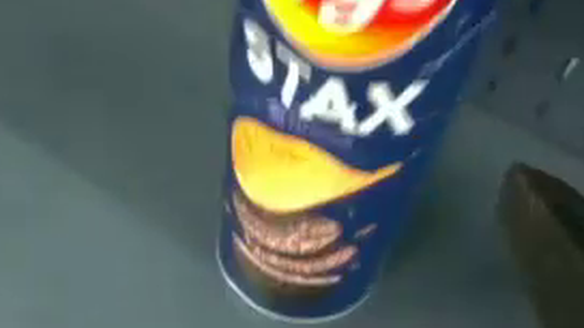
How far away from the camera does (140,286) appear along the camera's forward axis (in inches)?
10.98

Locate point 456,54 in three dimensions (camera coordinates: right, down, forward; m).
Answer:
(0.037, -0.025, 0.175)

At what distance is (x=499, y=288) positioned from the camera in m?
0.302

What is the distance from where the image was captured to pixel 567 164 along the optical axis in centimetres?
35.0

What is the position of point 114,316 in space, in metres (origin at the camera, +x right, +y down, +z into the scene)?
(-0.069, 0.060, 0.269)

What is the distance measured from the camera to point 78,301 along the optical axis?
0.887 feet

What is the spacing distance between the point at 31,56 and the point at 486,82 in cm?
22.4

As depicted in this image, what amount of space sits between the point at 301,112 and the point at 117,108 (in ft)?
0.581

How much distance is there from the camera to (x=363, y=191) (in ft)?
0.687

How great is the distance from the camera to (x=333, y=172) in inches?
7.89

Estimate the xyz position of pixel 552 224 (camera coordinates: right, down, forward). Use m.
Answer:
(0.040, 0.010, 0.117)

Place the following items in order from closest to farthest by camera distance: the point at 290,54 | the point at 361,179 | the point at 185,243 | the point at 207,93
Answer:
the point at 290,54, the point at 361,179, the point at 185,243, the point at 207,93

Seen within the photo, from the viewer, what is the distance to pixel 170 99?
348 mm

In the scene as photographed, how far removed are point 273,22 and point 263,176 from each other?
5.9cm

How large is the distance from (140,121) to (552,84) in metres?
0.185

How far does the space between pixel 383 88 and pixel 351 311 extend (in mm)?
133

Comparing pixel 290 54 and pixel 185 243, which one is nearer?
pixel 290 54

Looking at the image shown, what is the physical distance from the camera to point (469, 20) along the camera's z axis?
167 mm

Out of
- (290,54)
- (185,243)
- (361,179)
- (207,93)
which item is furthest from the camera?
(207,93)

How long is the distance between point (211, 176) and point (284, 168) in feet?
0.392

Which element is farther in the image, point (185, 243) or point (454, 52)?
point (185, 243)

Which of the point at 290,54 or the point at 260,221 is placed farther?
the point at 260,221

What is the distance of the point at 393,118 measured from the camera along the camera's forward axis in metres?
0.185
